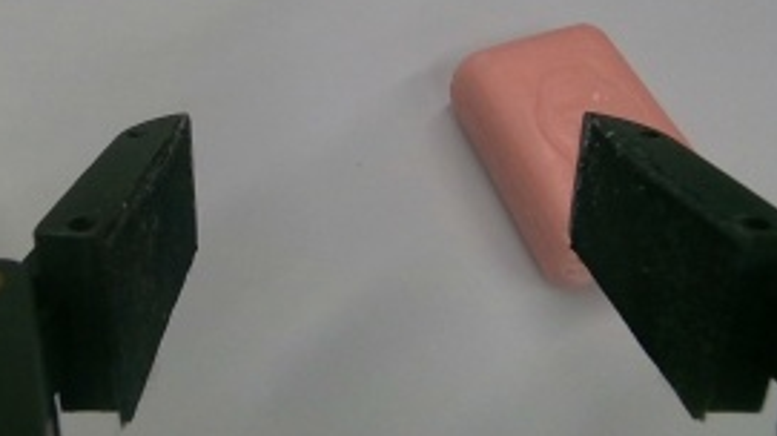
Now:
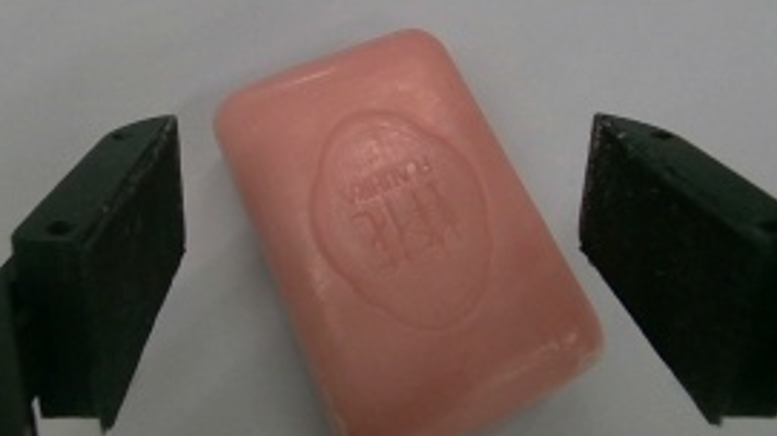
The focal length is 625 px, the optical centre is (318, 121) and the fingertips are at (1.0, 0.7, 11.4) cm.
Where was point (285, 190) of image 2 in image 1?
[518, 106]
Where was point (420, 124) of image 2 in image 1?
[599, 74]
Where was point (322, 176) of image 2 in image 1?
[541, 99]
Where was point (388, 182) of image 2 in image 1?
[583, 104]
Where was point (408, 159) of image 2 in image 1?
[594, 93]
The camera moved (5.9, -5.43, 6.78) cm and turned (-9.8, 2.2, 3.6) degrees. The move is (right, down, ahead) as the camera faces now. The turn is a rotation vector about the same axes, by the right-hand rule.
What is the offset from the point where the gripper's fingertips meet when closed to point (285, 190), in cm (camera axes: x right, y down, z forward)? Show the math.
Match in image 1: (518, 106)
Lens distortion: small
Corrected for the turn = (518, 106) rotated by (9.8, -2.2, -3.6) degrees = (491, -14)
Disparity in x = 491 − 285 = 206 px
Pixels from centre = 491 − 318 = 173 px
Depth = (focal length × move right − pixels from centre × move ahead) ÷ disparity = (625 × 5.9 − 173 × 6.78) ÷ 206 = (3687.5 − 1172.94) ÷ 206 = 2514.56 ÷ 206 = 12.2 cm
Right of the camera = (x − centre x) × depth ÷ focal length = (285 − 318) × 12.2 ÷ 625 = -0.6 cm
Down from the camera = (y − centre y) × depth ÷ focal length = (190 − 121) × 12.2 ÷ 625 = 1.3 cm
From the fingertips = (right, down, depth) − fingertips = (-0.6, 1.3, 12.2) − (1.0, 0.7, 11.4) = (-1.6, 0.6, 0.8) cm
Would closing now pinch that exact spot? maybe
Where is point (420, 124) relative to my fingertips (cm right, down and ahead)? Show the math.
Match in image 1: (599, 74)
Lens distortion: small
Corrected for the turn = (599, 74) rotated by (9.8, -2.2, -3.6) degrees = (572, -52)
Disparity in y = -52 − 124 = -176 px
Pixels from centre = -52 − 121 = -173 px
Depth = (focal length × move down − pixels from centre × move ahead) ÷ disparity = (625 × (-5.43) − (-173) × 6.78) ÷ (-176) = (-3393.75 − (-1172.94)) ÷ (-176) = -2220.81 ÷ (-176) = 12.6 cm
Right of the camera = (x − centre x) × depth ÷ focal length = (420 − 318) × 12.6 ÷ 625 = 2.1 cm
Down from the camera = (y − centre y) × depth ÷ focal length = (124 − 121) × 12.6 ÷ 625 = 0.1 cm
From the fingertips = (right, down, depth) − fingertips = (2.1, 0.1, 12.6) − (1.0, 0.7, 11.4) = (1.1, -0.6, 1.2) cm
Would closing now pinch that exact spot? maybe
